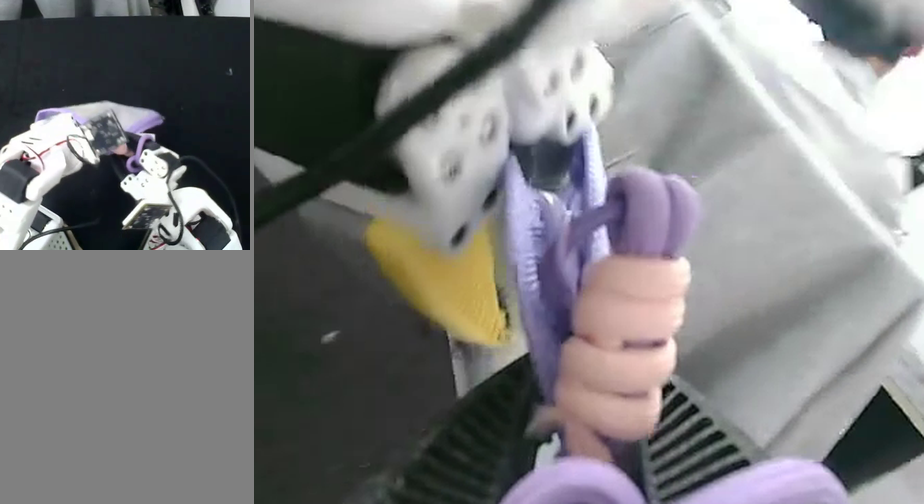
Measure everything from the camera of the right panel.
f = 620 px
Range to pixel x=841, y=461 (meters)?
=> 1.720 meters
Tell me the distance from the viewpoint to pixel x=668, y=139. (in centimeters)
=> 73.4 centimeters
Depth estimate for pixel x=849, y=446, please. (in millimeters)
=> 1716 millimeters
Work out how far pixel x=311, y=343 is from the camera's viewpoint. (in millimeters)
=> 327 millimeters
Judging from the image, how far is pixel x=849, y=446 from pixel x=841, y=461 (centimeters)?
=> 4.9 centimeters
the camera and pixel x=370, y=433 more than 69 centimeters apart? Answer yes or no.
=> no
